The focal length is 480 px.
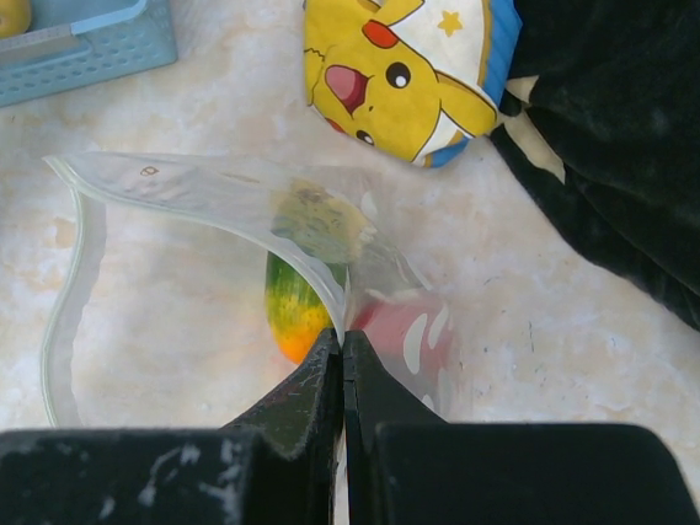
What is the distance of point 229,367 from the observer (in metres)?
0.40

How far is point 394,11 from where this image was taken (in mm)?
337

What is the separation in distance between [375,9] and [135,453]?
38.8 cm

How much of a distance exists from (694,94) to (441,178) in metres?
0.19

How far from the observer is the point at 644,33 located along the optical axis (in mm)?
287

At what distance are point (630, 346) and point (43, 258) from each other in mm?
507

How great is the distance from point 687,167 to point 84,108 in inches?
19.58

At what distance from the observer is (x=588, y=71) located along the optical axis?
0.32m

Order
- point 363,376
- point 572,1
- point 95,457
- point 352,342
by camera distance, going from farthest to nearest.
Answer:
point 572,1 > point 352,342 > point 363,376 > point 95,457

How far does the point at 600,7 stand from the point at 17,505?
0.38m

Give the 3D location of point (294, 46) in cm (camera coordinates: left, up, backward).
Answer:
(5.2, 20.5, -45.9)

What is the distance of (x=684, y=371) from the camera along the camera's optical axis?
37.5 centimetres

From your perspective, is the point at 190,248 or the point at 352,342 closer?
the point at 352,342

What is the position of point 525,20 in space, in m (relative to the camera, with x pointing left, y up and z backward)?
(-0.128, 0.176, -0.348)

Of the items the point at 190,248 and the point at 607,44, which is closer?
the point at 607,44

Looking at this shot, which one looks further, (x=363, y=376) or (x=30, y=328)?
(x=30, y=328)

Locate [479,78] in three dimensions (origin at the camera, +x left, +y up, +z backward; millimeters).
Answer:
(-93, 132, -345)

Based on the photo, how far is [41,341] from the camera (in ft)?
1.36

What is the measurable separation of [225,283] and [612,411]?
33.1cm

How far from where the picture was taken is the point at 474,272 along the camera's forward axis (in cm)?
40.3

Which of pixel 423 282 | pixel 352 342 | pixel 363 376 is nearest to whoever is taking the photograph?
pixel 363 376

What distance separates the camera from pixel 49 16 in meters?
0.48

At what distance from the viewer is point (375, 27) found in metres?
0.35
